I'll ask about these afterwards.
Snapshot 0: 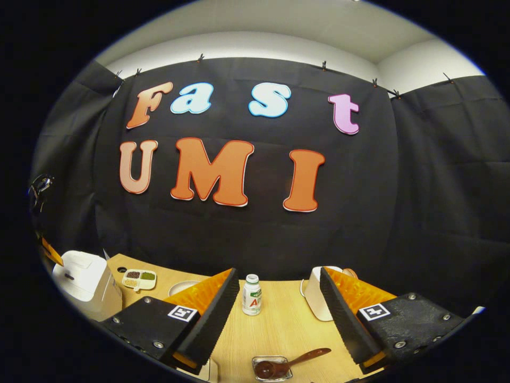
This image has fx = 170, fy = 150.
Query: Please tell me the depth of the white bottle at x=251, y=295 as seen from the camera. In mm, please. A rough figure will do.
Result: Somewhere near 416 mm.
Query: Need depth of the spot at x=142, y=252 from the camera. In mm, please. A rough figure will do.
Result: It's about 746 mm away.
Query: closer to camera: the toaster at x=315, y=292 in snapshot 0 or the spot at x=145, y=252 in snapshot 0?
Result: the toaster at x=315, y=292 in snapshot 0
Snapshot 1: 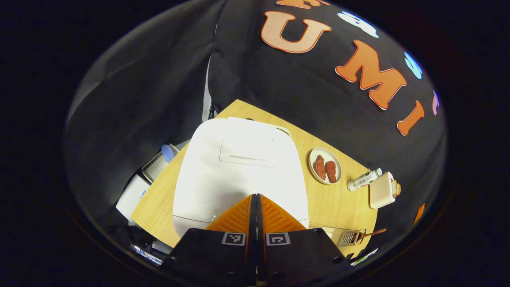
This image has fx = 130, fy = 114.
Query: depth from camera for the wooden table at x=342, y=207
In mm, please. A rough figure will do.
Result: Around 405 mm.
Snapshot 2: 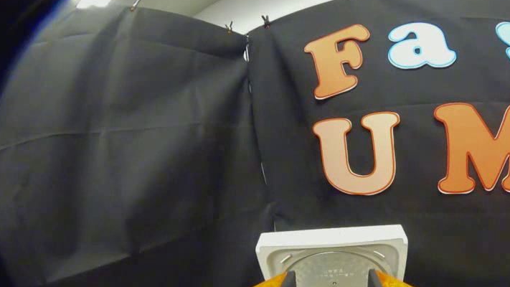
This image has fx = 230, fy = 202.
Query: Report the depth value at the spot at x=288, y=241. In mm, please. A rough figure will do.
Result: Depth: 318 mm.
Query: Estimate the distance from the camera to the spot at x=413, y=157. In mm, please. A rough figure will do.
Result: 591 mm from the camera.
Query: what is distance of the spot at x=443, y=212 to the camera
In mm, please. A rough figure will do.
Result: About 495 mm from the camera.
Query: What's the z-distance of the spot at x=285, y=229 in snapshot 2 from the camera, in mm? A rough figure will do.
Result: Depth: 1031 mm.
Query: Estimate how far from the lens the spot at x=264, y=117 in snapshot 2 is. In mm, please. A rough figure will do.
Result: About 1106 mm.
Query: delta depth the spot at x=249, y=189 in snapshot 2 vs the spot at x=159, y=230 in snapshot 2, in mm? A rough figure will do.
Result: Around 353 mm deeper.
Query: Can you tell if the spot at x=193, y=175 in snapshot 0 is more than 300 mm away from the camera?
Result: yes
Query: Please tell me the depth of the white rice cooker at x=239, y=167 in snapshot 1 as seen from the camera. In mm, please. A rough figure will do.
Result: The white rice cooker at x=239, y=167 in snapshot 1 sits about 218 mm away.
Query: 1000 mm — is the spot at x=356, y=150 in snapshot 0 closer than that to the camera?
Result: yes
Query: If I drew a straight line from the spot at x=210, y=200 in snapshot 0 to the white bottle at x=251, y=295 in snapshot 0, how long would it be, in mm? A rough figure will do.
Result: I get 466 mm.
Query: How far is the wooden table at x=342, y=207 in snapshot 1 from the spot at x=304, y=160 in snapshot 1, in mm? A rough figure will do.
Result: My estimate is 325 mm.
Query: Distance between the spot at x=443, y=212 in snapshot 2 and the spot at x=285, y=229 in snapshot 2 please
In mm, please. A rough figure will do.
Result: Best guess: 731 mm.
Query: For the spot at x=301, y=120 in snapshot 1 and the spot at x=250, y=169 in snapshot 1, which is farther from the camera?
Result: It's the spot at x=301, y=120 in snapshot 1.
